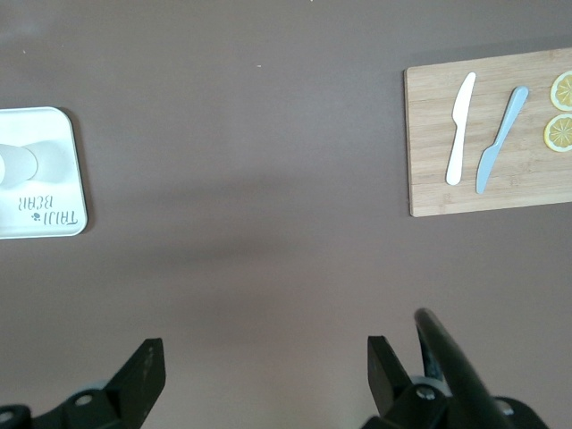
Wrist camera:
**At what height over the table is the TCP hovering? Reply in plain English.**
I'd estimate 0.439 m.

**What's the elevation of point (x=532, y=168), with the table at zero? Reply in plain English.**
It's 0.016 m up.

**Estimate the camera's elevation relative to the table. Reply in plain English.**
The camera is at 0.587 m.

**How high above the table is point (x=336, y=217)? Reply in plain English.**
It's 0.000 m up.

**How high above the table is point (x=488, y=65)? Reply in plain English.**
It's 0.016 m up.

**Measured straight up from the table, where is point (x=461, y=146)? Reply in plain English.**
It's 0.017 m up.

